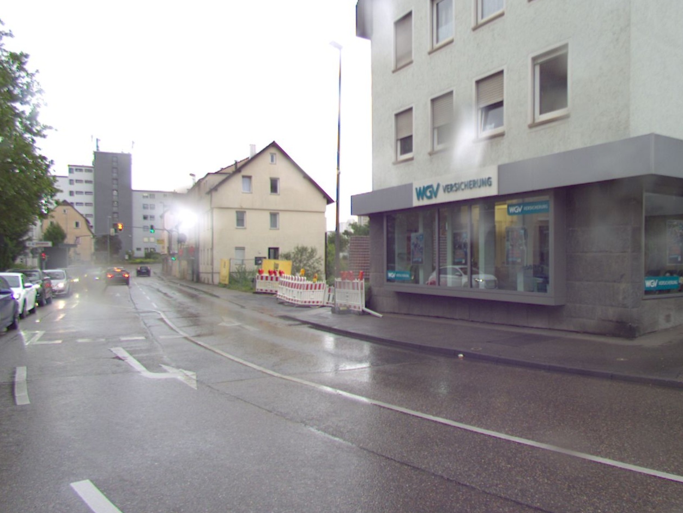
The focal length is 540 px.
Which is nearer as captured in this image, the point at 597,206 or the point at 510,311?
the point at 597,206

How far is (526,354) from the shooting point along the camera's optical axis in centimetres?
913

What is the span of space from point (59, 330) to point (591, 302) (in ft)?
43.0

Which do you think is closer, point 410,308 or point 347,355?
point 410,308

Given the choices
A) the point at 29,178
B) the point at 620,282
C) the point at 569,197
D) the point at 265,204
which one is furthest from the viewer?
the point at 265,204

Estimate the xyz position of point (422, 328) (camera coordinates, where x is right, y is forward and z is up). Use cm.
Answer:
(202, 1334, -173)

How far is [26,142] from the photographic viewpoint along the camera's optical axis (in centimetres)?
3407

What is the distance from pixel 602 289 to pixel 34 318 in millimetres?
17405

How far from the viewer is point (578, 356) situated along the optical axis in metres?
8.53

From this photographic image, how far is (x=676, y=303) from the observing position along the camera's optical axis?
1018 centimetres

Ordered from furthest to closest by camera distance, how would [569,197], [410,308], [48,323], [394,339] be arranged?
[48,323], [410,308], [394,339], [569,197]

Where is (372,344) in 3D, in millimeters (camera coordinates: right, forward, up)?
(706, 11964, -1879)

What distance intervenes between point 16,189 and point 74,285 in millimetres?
11419

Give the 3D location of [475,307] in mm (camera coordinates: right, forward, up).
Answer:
(3383, 13409, -1243)

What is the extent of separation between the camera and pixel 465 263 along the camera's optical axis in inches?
538

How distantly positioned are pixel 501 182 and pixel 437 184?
7.02 ft

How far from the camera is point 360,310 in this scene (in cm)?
1715

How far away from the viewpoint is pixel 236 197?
1798 inches

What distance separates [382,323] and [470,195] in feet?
13.8

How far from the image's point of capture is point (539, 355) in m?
8.94

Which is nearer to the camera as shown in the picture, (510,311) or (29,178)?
(510,311)

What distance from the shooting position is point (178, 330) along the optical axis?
49.1ft

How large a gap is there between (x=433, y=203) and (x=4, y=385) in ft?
31.9
